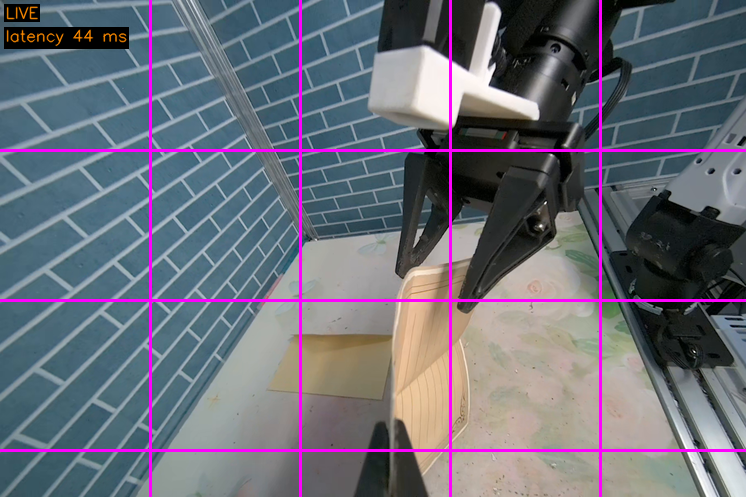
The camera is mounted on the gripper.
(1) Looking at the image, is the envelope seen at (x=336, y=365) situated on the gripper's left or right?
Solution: left
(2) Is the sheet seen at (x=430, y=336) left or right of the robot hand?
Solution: right
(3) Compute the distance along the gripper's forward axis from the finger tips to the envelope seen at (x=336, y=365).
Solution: around 312 millimeters
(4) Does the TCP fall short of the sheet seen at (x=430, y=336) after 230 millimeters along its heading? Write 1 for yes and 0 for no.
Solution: 0
